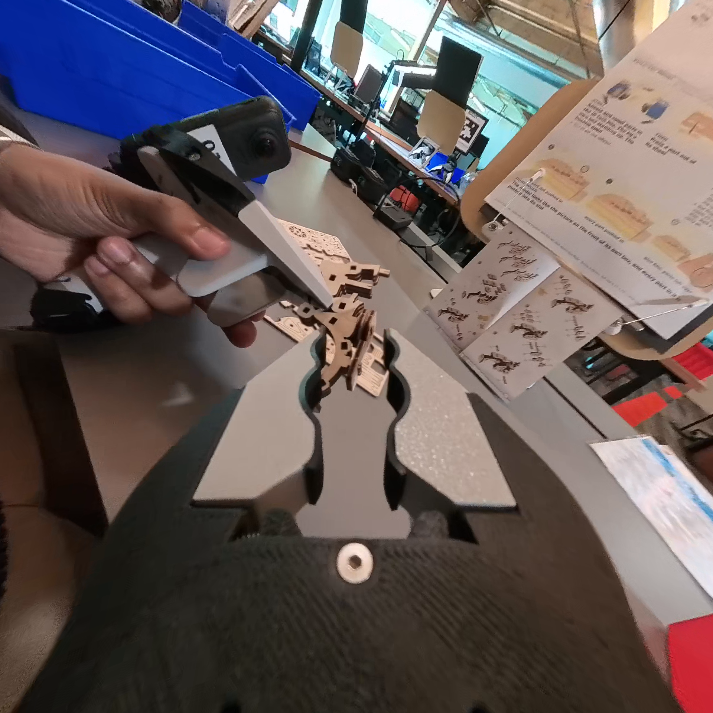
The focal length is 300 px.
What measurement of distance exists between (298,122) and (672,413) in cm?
530.1

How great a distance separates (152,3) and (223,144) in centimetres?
104.4

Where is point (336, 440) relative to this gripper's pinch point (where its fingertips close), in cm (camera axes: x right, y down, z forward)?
(-1.5, 7.7, 6.9)

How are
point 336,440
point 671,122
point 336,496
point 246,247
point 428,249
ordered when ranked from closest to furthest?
point 246,247, point 336,496, point 336,440, point 671,122, point 428,249

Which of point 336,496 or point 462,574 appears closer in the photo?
point 462,574

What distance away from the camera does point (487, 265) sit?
406mm

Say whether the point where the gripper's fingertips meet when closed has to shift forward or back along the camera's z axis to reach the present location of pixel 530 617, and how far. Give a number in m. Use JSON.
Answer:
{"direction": "back", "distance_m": 0.109}

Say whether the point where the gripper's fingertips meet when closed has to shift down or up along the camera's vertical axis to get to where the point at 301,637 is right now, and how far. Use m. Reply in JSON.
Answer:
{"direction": "down", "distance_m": 0.054}

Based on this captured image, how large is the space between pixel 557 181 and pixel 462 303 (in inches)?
7.66

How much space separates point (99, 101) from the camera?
1.035 feet

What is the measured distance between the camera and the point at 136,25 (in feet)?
1.346

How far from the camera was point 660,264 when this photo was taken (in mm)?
350

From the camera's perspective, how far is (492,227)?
16.20 inches

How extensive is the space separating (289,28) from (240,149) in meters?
6.643

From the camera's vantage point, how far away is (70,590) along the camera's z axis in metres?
0.117

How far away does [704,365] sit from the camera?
4.307ft

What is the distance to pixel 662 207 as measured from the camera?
13.92 inches

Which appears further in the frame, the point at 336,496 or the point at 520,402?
the point at 520,402

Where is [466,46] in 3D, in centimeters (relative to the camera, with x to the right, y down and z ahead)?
(55.8, -156.5, 151.0)

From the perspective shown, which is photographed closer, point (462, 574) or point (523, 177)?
point (462, 574)

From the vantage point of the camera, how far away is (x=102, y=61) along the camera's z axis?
11.52 inches

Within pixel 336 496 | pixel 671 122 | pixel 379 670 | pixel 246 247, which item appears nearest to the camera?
pixel 379 670

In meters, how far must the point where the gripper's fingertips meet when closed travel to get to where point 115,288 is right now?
0.132

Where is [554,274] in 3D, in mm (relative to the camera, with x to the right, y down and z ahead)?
(248, -103, 375)

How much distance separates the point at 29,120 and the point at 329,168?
0.596 meters

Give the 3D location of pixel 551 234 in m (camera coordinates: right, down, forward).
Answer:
(0.253, -0.159, 0.389)

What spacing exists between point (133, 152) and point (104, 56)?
21.9 cm
